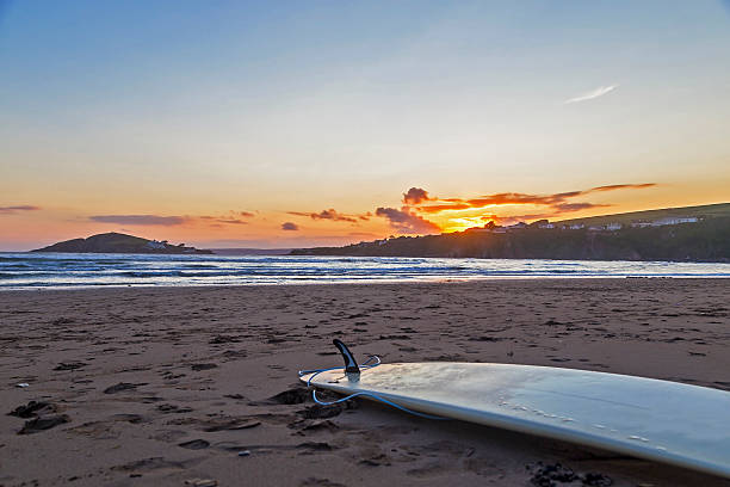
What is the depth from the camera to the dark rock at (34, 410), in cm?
262.8
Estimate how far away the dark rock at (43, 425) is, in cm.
240.6
